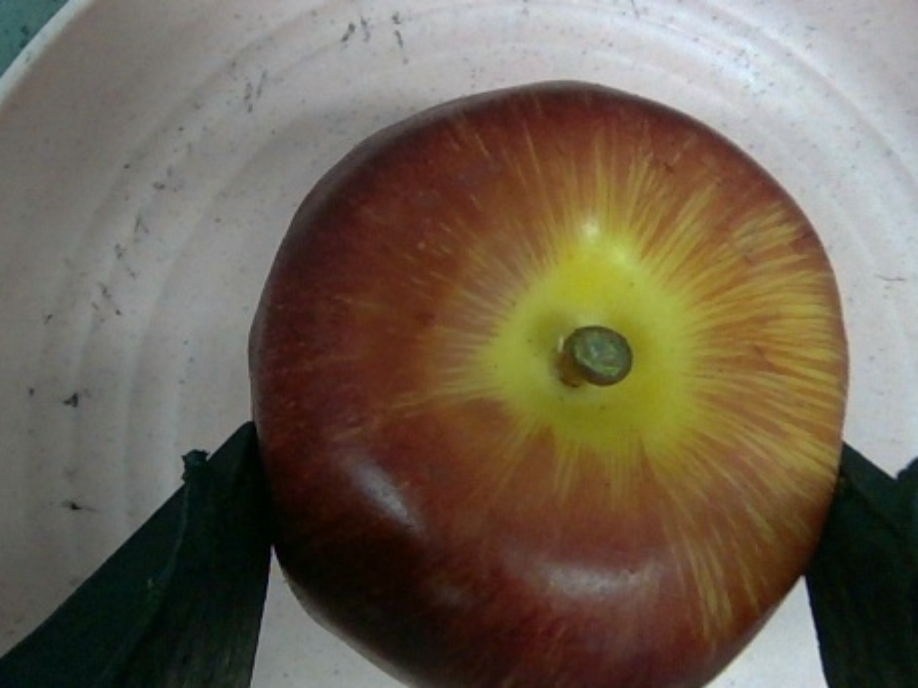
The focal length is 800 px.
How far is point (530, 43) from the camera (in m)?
0.157
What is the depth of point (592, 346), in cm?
7.9
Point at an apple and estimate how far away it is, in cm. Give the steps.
Position in the image: (552, 348)
Endpoints: (261, 451), (846, 361)
Size in the image = sqrt((846 - 261)^2 + (451 - 361)^2) = 592 px
Physical size: about 6.4 cm
Distance = focal length * physical size / size in the image = 800 * 6.4 / 592 = 8.6 cm
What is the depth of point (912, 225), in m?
0.166
